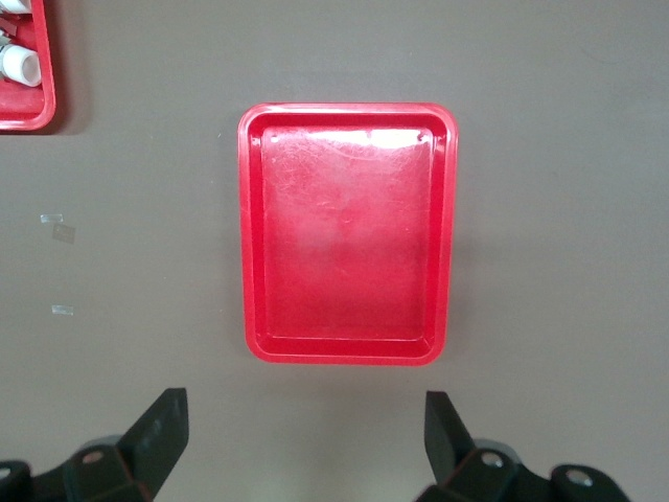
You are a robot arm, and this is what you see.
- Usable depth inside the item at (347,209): 0.03 metres
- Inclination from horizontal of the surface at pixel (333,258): 0°
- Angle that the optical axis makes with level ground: 79°
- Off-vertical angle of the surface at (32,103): 86°
